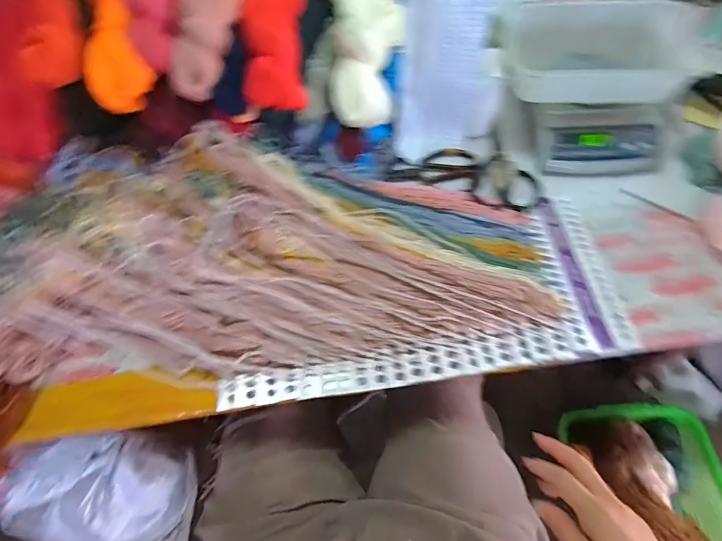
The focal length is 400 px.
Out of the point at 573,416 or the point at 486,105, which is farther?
the point at 573,416

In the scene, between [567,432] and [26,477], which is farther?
[567,432]

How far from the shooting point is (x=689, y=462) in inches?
33.05

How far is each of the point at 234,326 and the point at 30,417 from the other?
0.887 ft

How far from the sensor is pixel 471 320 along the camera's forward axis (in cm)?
50.0

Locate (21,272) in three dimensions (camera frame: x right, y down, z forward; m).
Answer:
(-0.453, 0.000, 0.554)

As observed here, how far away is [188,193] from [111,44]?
0.204m

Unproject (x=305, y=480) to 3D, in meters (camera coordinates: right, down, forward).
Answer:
(-0.070, 0.267, 0.529)

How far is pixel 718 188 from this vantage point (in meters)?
0.556

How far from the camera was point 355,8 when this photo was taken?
582 mm

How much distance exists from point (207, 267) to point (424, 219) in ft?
1.016

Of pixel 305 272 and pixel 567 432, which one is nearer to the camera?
pixel 305 272

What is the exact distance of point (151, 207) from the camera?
0.583m

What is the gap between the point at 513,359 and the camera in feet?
1.571

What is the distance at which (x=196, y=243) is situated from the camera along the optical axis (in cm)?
55.9

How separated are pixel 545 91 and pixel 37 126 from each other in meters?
0.767

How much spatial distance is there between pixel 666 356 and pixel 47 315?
124.8 centimetres

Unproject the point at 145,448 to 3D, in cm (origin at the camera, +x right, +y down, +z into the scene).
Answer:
(-46.8, 38.4, 91.3)

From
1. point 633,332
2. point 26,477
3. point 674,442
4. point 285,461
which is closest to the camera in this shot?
point 633,332

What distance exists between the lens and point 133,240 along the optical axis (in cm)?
58.1

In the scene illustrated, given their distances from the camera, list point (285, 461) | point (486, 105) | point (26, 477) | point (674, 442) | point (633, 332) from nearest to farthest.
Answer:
point (633, 332) < point (285, 461) < point (486, 105) < point (26, 477) < point (674, 442)

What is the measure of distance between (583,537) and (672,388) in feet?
2.525

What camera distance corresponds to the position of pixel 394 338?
1.659 feet
